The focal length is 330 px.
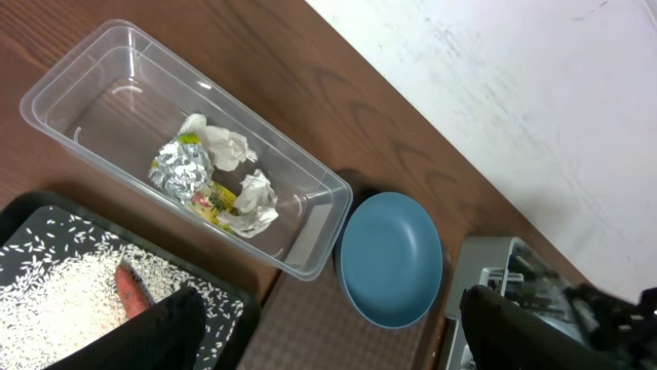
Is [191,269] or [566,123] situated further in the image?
[566,123]

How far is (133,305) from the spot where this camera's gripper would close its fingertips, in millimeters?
339

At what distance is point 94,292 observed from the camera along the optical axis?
0.347m

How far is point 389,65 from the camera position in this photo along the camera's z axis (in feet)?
1.992

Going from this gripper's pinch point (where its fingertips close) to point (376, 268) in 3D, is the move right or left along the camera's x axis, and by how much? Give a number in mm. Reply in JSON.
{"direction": "right", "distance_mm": 74}

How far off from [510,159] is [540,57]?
9.43 inches

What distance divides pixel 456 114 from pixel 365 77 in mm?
187

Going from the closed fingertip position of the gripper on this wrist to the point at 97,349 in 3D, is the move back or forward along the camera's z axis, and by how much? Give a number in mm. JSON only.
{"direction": "back", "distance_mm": 34}

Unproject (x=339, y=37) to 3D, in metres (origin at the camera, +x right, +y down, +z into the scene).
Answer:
(0.015, -0.265, 0.595)

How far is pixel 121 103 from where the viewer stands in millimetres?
393

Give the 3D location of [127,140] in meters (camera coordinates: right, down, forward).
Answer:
(-0.240, -0.054, 0.391)

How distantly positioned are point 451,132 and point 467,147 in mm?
52

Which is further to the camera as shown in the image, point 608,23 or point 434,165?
point 434,165

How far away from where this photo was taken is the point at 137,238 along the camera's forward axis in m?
0.375

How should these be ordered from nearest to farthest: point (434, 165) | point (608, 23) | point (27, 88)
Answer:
point (27, 88)
point (608, 23)
point (434, 165)

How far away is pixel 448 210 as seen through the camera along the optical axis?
0.663 metres

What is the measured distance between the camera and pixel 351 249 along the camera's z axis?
0.522m

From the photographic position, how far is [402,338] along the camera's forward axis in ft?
1.795

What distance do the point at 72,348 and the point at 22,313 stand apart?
0.185 ft

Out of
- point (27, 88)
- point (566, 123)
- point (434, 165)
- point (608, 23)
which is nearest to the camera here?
point (27, 88)

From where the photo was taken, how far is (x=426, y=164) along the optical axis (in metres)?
0.654

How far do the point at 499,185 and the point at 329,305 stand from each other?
494 millimetres

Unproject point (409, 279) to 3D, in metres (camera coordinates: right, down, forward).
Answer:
(0.131, 0.156, 0.559)

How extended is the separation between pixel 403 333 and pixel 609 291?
0.741m

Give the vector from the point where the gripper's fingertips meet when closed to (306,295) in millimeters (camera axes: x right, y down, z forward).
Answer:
(-34, 122, 379)

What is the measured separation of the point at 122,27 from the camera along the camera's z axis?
0.322m

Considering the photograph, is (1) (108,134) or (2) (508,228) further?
(2) (508,228)
